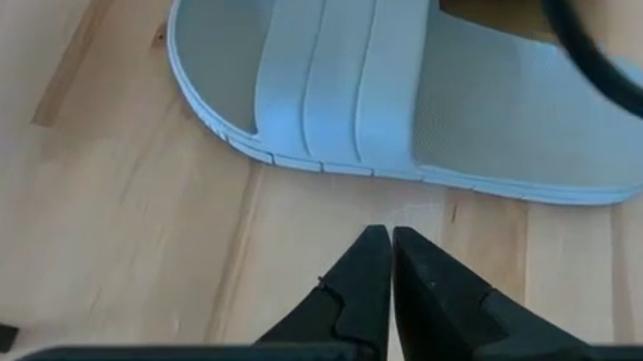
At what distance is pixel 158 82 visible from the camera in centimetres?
29.1

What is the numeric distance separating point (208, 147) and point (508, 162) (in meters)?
0.162

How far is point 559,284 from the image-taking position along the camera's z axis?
0.832 feet

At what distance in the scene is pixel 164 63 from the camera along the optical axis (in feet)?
0.975

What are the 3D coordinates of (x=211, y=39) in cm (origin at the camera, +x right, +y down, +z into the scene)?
(-5.8, -7.5, 25.5)

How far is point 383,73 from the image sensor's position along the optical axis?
0.662 feet

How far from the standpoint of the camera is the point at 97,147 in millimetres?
272

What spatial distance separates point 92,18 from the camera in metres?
0.307

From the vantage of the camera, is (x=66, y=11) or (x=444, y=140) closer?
(x=444, y=140)

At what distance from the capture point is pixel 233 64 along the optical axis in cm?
25.4

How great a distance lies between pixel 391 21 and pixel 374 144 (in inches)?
2.21

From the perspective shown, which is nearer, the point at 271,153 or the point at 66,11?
the point at 271,153

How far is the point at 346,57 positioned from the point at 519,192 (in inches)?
4.26

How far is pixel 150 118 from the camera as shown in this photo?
0.281 metres

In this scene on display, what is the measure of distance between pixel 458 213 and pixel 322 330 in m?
0.214

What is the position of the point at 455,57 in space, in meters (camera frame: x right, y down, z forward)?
(0.070, -0.065, 0.246)

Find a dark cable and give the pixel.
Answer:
[581, 54]
